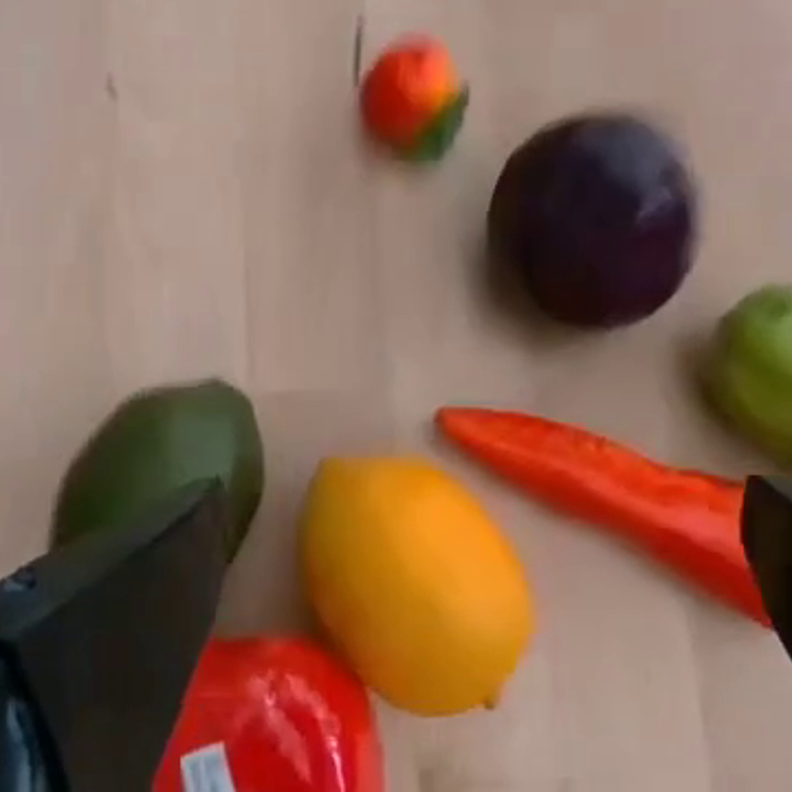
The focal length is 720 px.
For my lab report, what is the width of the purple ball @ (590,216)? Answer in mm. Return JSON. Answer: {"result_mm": 59}
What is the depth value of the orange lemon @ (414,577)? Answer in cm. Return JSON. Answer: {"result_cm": 17.8}
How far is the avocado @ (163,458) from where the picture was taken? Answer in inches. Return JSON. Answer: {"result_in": 7.1}
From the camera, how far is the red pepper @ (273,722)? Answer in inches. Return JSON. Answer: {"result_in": 6.6}
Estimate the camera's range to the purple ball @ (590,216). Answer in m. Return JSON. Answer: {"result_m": 0.196}
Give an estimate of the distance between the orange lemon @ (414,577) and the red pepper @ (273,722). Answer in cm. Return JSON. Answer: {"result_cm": 4.7}
